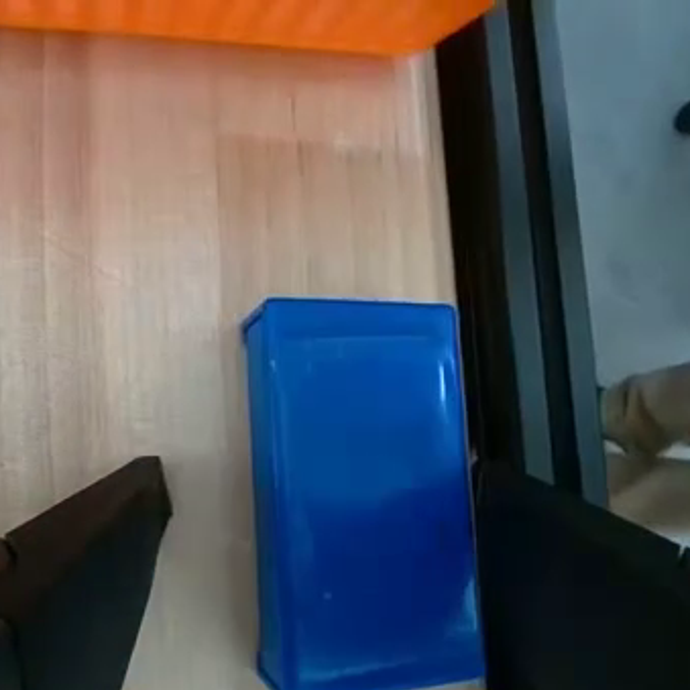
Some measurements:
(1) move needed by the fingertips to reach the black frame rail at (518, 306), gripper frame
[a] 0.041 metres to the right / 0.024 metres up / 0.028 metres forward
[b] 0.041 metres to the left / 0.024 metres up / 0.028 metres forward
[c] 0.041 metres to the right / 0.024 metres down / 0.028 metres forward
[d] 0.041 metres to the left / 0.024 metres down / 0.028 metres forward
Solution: a
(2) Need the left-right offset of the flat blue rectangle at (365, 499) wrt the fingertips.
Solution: 0.007 metres to the right
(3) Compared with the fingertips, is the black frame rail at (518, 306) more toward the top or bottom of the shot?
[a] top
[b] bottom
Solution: a
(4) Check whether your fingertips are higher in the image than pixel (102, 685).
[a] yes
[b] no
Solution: a
